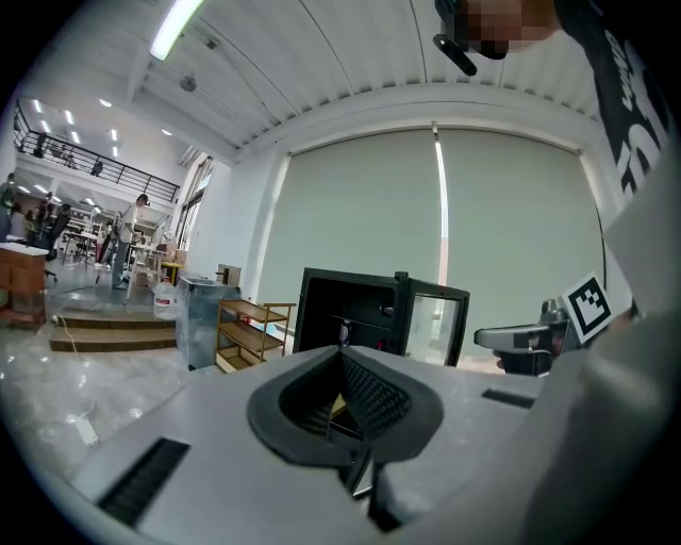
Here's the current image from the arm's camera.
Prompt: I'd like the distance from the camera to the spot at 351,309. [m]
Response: 0.82 metres.

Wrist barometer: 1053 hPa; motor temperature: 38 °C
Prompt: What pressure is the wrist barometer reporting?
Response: The wrist barometer is reporting 1053 hPa.

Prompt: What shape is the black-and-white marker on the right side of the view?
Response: The black-and-white marker is square.

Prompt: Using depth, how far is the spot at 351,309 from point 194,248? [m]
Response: 3.31 metres.

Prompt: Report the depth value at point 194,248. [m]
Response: 2.43 metres.

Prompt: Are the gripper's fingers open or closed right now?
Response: The gripper looks closed, with the tips of its fingers meeting.

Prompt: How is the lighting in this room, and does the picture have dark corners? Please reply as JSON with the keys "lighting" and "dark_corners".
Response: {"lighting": "bright", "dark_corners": true}

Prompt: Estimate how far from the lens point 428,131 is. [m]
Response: 1.18 metres.

